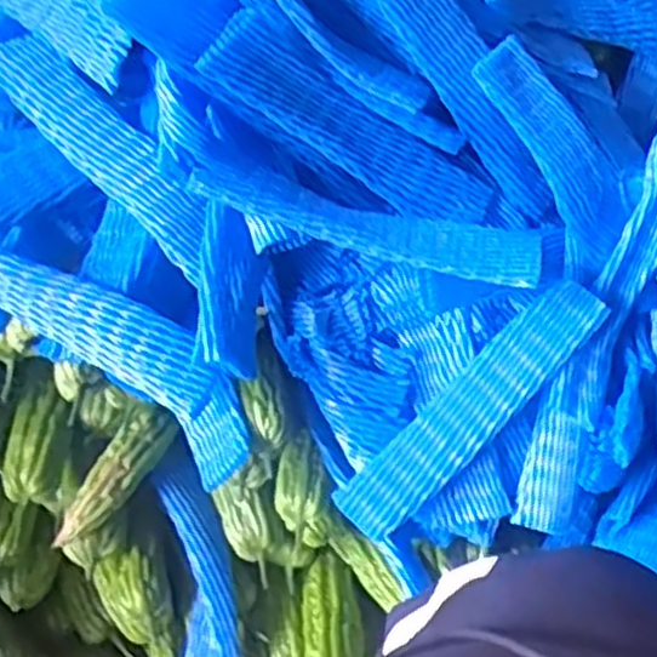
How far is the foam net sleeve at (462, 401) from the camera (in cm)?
64.2
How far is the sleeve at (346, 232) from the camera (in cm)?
60.2
